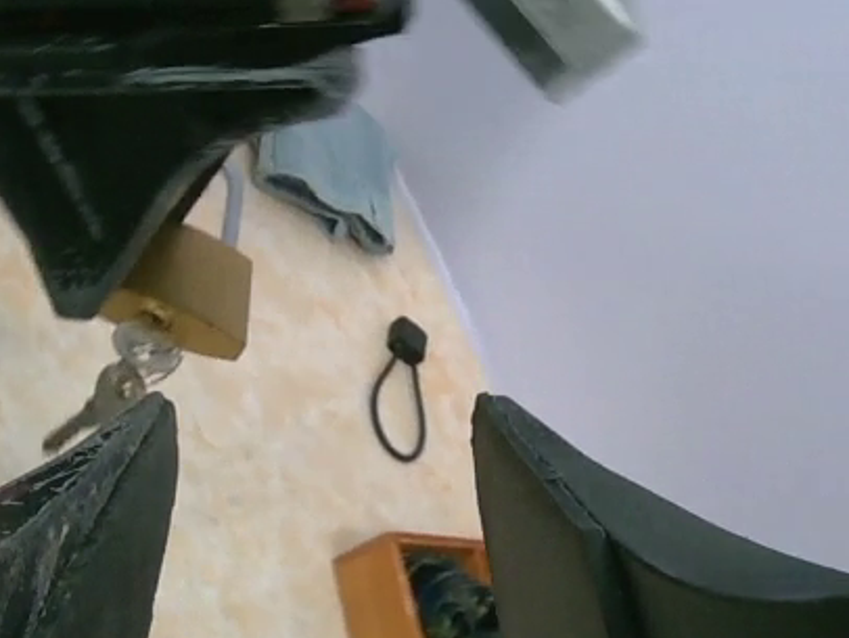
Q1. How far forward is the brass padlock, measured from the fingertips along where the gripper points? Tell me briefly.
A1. The gripper's remaining advance to be level with the brass padlock is 9.4 centimeters.

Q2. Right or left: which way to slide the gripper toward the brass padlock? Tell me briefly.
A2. Relative to the end effector, the brass padlock falls on the left.

